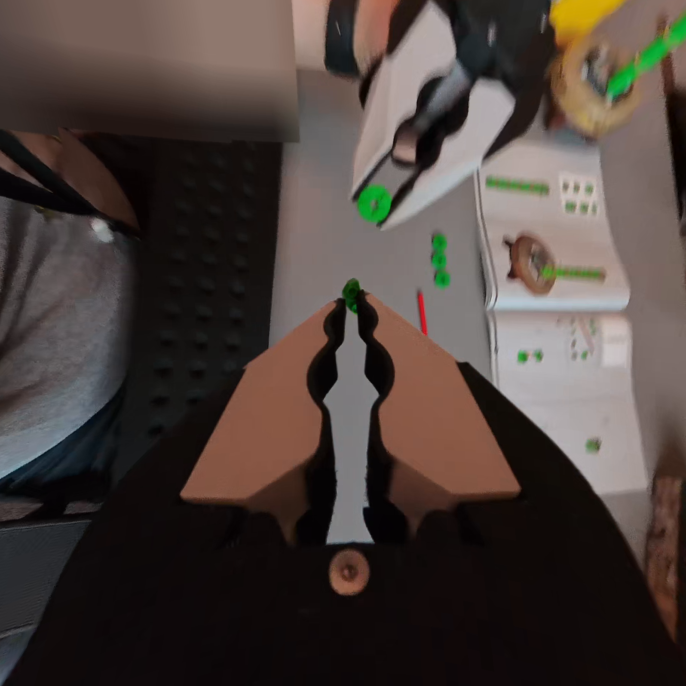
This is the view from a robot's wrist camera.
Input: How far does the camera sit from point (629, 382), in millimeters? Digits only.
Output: 376
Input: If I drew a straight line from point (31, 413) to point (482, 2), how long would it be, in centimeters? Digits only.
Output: 40.4
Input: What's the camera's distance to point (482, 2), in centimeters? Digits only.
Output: 16.7
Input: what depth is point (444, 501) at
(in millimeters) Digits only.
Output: 64
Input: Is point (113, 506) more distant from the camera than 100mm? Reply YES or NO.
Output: NO
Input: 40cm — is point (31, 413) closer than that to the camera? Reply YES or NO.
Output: YES
